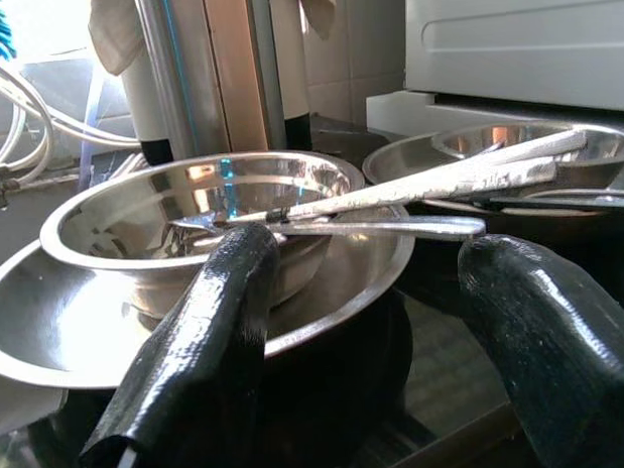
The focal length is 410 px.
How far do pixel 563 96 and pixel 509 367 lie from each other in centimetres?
37.0

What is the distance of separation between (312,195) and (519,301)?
0.16m

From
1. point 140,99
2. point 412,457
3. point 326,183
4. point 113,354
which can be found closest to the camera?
point 412,457

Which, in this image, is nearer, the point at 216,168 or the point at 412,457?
the point at 412,457

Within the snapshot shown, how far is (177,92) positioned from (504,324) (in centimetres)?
33.8

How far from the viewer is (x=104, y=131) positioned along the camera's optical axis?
505mm

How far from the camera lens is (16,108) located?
0.46 meters

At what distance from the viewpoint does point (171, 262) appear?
0.467 feet

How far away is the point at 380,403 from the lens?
138mm

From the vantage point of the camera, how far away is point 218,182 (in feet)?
0.79

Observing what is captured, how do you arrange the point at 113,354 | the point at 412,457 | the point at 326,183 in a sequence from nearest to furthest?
the point at 412,457, the point at 113,354, the point at 326,183

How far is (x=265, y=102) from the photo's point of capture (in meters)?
0.36

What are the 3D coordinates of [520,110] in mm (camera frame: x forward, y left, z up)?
(402, -210, 125)

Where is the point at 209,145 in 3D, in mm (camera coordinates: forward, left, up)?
(364, 93, 80)

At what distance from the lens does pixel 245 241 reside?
0.09m

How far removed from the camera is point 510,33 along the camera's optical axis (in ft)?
1.27

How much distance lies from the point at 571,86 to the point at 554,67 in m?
0.02

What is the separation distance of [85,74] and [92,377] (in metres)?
0.49

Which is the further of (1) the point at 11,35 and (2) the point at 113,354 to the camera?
(1) the point at 11,35

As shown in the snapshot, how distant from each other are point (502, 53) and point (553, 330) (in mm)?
417

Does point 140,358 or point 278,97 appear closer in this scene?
point 140,358

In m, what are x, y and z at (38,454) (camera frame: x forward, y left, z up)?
(0.131, 0.088, -0.071)

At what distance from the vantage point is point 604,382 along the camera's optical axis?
0.06 meters
